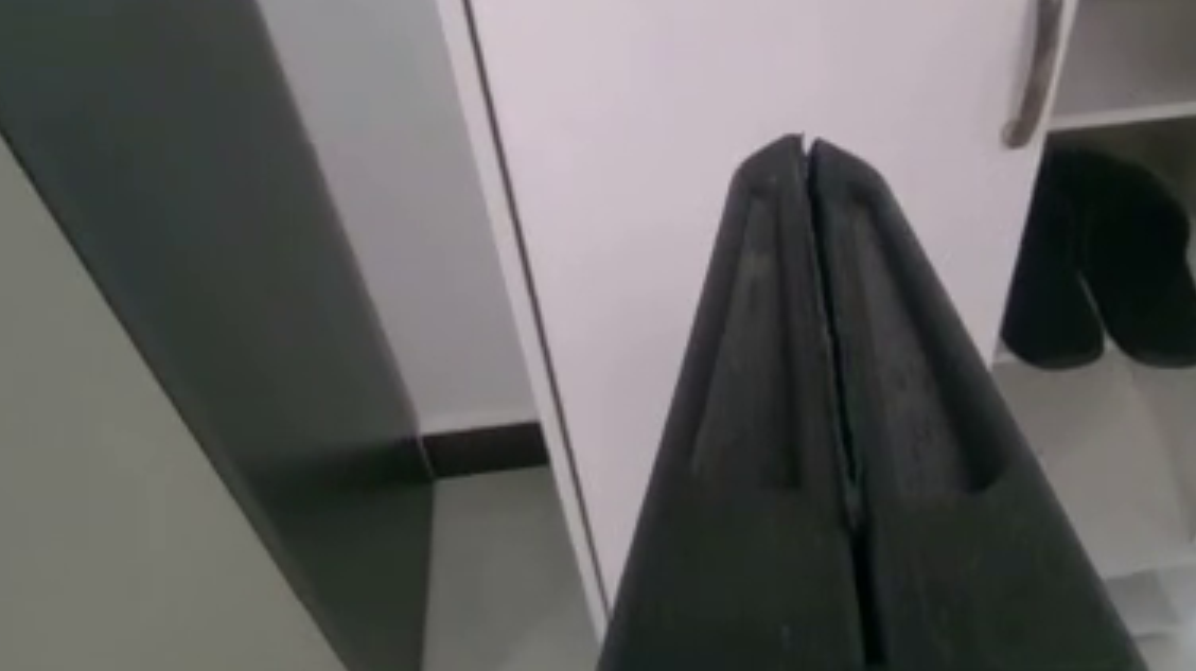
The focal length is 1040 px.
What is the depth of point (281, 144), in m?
0.750
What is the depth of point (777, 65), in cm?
45.3
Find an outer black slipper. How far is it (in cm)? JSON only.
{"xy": [1130, 217], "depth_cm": 80.1}
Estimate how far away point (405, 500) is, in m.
0.991
